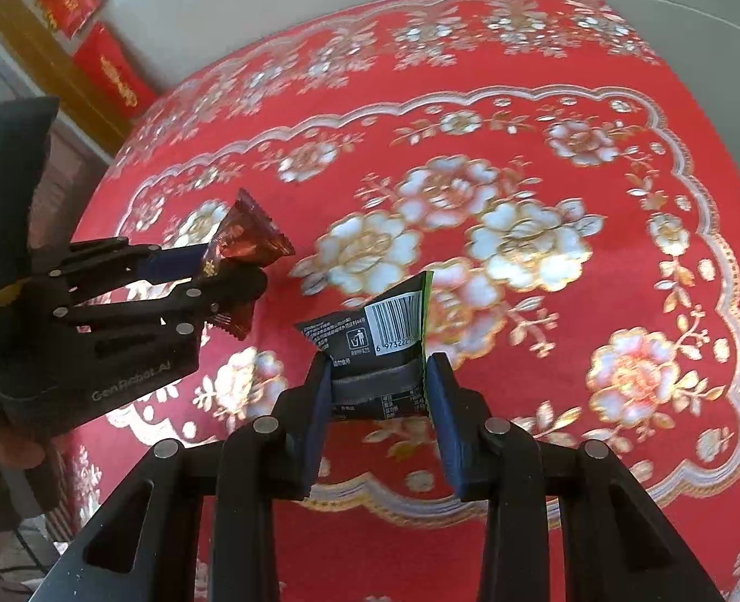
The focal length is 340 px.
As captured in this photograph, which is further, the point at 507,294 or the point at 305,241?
the point at 305,241

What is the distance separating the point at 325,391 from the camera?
0.337ft

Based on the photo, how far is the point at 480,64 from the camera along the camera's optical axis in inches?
8.74

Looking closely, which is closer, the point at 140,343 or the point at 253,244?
the point at 140,343

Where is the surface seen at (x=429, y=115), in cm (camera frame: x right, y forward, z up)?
(4.3, 21.5, 13.4)

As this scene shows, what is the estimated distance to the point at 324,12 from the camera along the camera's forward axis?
15.07 inches

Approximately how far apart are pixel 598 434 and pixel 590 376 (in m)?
0.03

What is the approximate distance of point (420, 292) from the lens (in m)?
0.12

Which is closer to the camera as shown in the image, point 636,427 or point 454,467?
point 454,467

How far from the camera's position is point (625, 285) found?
13.1cm

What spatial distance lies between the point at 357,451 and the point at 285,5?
59.8cm

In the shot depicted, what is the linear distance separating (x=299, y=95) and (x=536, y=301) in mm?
291

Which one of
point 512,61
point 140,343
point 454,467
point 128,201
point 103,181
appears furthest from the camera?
point 103,181

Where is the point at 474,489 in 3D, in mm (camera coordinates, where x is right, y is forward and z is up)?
(23, 64, -42)

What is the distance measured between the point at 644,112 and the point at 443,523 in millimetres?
289

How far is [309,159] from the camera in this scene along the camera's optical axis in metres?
0.24

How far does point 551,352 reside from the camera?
136 mm

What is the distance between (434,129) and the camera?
20.9cm

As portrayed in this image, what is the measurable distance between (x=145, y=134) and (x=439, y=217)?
21.74 inches

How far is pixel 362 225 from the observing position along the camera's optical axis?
197mm

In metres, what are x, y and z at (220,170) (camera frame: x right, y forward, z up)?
(-0.143, 0.280, 0.121)

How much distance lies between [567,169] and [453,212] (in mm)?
77

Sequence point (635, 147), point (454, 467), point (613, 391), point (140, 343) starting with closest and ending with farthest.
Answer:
point (454, 467)
point (140, 343)
point (613, 391)
point (635, 147)
